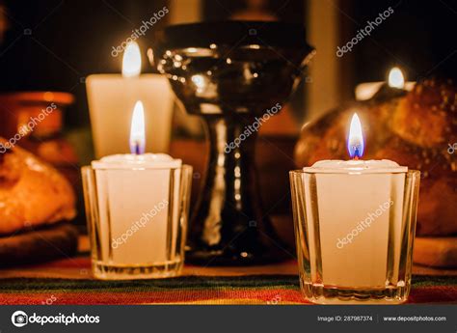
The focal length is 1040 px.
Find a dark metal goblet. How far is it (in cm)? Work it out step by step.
Position in the image: (230, 118)
Endpoints: (232, 21), (232, 263)
Size in pixels = 263 - 21 = 242 px
Real size ≈ 14.4 cm
Depth = focal length · real size / size in pixels = 1040 · 14.4 / 242 = 61.9 cm
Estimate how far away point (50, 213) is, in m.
0.650
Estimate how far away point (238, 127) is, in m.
0.639
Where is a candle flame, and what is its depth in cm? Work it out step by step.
Position in the image: (138, 129)
Endpoints: (137, 153), (139, 100)
Size in pixels = √((139 - 137)² + (153 - 100)²) = 53 px
Real size ≈ 3.0 cm
Depth = focal length · real size / size in pixels = 1040 · 3.0 / 53 = 58.9 cm
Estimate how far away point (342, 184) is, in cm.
50.6
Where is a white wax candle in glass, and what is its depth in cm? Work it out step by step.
Position in the image: (356, 226)
Endpoints: (354, 116), (356, 301)
Size in pixels = √((356 - 354)² + (301 - 116)²) = 185 px
Real size ≈ 9.1 cm
Depth = focal length · real size / size in pixels = 1040 · 9.1 / 185 = 51.2 cm
